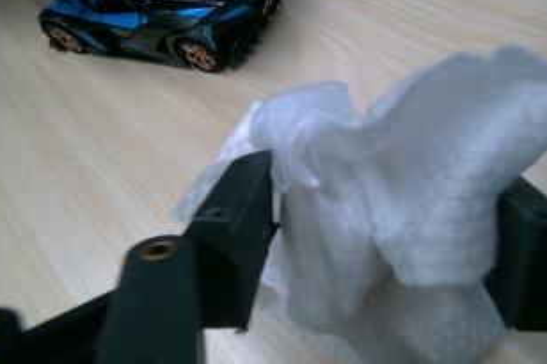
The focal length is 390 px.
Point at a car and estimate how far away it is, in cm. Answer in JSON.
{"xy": [164, 0], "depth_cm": 18.7}
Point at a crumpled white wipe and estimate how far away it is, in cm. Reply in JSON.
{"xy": [428, 142], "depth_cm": 8.8}
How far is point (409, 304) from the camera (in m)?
0.091
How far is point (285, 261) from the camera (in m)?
0.103
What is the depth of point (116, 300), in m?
0.055
